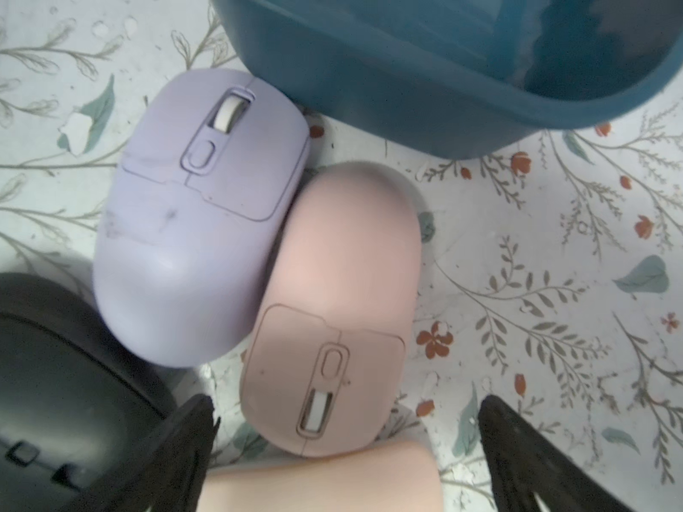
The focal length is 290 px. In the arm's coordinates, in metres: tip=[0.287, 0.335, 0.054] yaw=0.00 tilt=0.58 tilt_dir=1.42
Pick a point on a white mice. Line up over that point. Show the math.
White mice: at (211, 162)
Going straight down, the gripper lands at: (346, 406)
Gap right in the image ≈ -0.047 m
Gap up in the image ≈ 0.078 m
Image right, in the arm's axes = (cos(yaw), sin(yaw)) = (cos(0.00), sin(0.00)) = (1.000, 0.000)
Image up, in the arm's axes = (-sin(yaw), cos(yaw)) = (0.000, 1.000)
Move = gap right × image right + gap up × image up = -0.047 × (1.000, 0.000) + 0.078 × (0.000, 1.000) = (-0.047, 0.078) m
New position = tip + move = (0.287, 0.335) + (-0.047, 0.078) = (0.240, 0.413) m
Distance to move = √((-0.047)² + 0.078²) = 0.091 m
Lined up before moving (within 0.02 m)? 0.091 ≥ 0.02, so no
